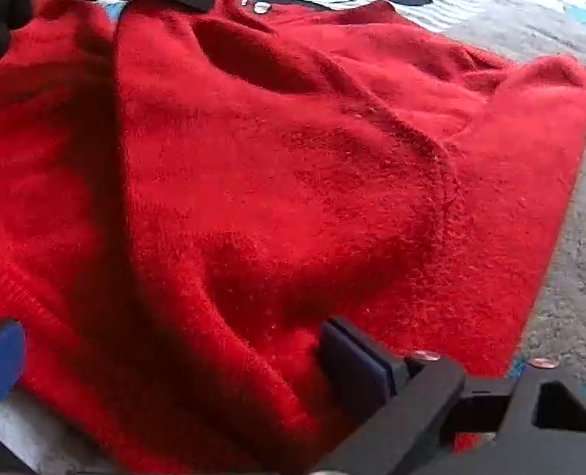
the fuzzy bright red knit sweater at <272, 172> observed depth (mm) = 192
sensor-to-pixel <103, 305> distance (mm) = 162
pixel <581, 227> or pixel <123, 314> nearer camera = pixel <123, 314>
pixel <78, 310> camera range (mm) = 160
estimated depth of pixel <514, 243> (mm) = 193
